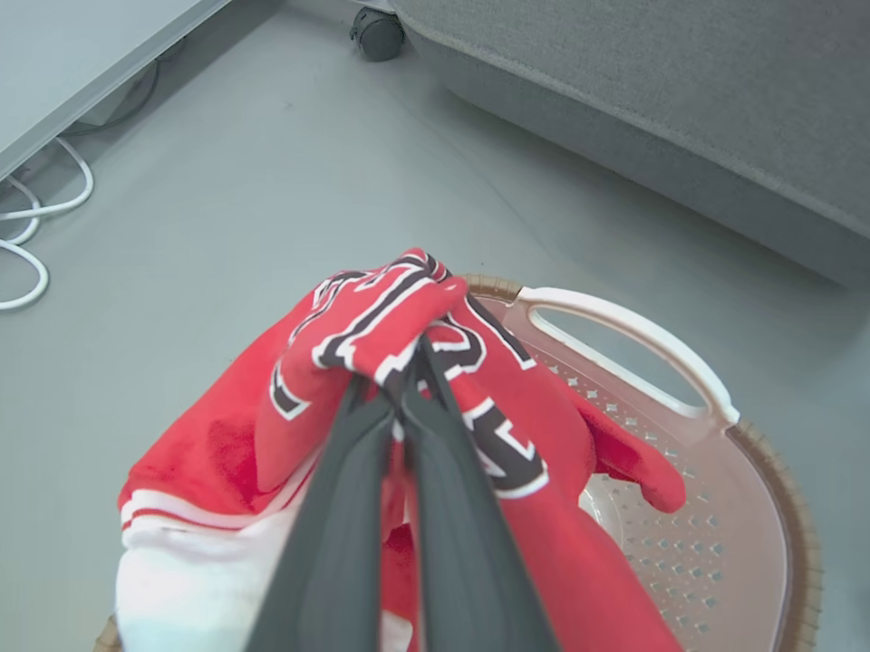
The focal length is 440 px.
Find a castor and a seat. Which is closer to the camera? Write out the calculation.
Castor: at (377, 32), depth: about 52.1 cm
Seat: at (736, 110), depth: about 26.7 cm
Comparison: 26.7 < 52.1
Closer to the camera: seat
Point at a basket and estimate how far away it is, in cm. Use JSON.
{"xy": [791, 506], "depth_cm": 17.8}
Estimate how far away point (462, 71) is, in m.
0.397
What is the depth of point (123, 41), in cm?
44.0
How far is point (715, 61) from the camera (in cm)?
25.6
